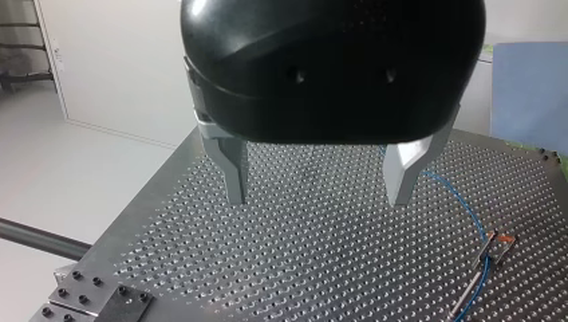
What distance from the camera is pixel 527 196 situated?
83.4 cm

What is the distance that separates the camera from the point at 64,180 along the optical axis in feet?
5.552

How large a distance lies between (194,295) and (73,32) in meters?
1.511

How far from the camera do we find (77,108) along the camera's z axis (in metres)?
1.905

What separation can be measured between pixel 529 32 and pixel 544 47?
0.251ft

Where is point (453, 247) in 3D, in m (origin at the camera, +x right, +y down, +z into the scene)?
(0.280, 0.125, 0.693)

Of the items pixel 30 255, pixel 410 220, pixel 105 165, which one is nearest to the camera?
pixel 410 220

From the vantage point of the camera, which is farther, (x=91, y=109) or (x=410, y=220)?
(x=91, y=109)

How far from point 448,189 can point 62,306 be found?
27.24 inches

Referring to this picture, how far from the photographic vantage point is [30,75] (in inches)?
82.28

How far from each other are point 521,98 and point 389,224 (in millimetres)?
812

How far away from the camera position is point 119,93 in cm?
178.6

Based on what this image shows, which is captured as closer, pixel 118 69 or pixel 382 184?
pixel 382 184

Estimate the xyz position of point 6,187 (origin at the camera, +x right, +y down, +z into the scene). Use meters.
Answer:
(-1.124, 0.054, 1.621)

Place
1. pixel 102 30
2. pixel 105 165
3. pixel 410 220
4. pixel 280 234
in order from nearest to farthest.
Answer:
pixel 280 234
pixel 410 220
pixel 102 30
pixel 105 165

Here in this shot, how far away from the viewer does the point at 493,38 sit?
53.62 inches

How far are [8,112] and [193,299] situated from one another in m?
1.976

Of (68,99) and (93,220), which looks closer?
(93,220)

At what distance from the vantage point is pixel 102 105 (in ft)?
6.077

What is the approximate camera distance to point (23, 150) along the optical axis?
71.03 inches

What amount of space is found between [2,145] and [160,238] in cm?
161.4

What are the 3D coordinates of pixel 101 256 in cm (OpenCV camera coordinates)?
(-27.1, 12.0, 59.0)

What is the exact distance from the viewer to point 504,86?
1301 mm
